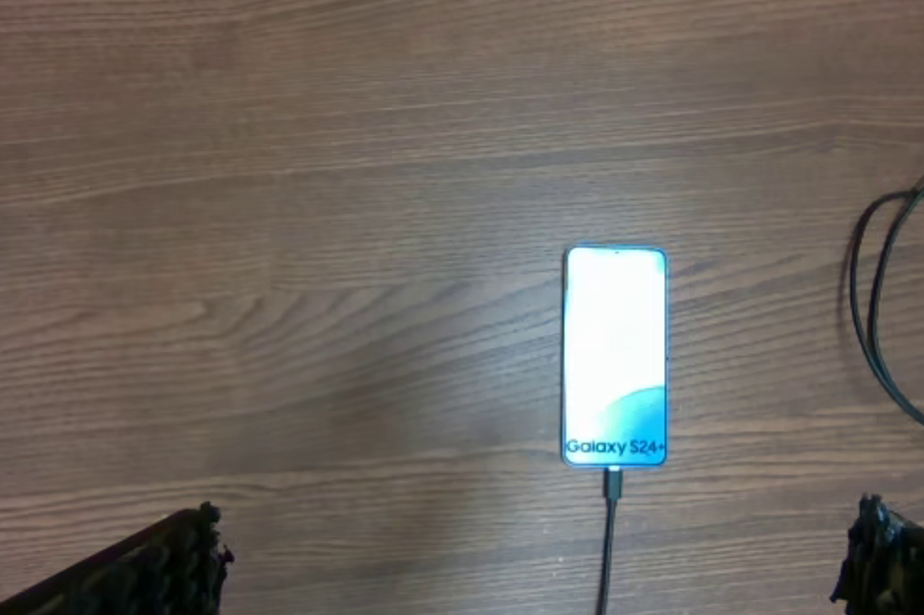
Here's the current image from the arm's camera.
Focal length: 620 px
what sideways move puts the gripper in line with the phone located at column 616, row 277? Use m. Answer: right 0.074 m
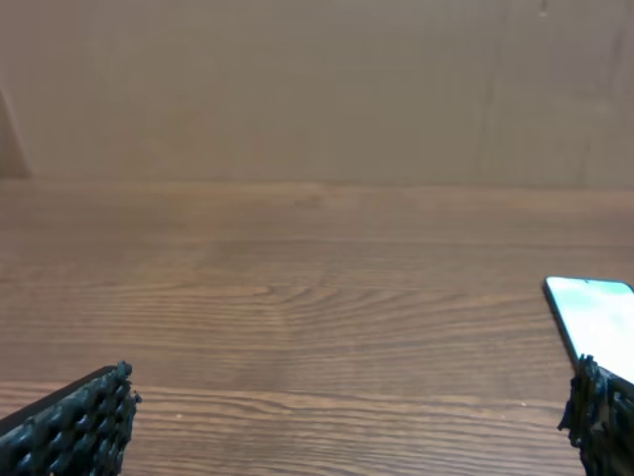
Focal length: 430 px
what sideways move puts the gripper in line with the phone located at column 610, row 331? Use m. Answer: right 0.219 m
